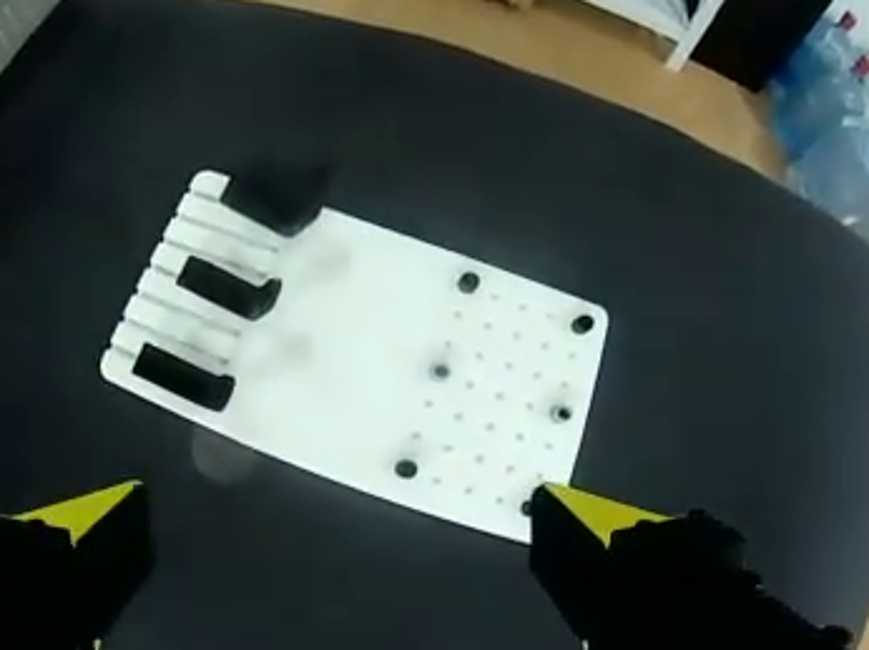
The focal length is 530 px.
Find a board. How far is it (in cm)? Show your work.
Location: (445, 402)
Endpoints: (315, 474), (399, 234)
Apparent size = √((399 − 315)² + (474 − 234)²) = 254 px
True size ≈ 15.7 cm
Depth = focal length × true size ÷ apparent size = 530 × 15.7 ÷ 254 = 32.8 cm
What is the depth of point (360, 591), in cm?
27.6
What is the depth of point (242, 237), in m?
0.337
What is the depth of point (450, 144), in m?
0.372
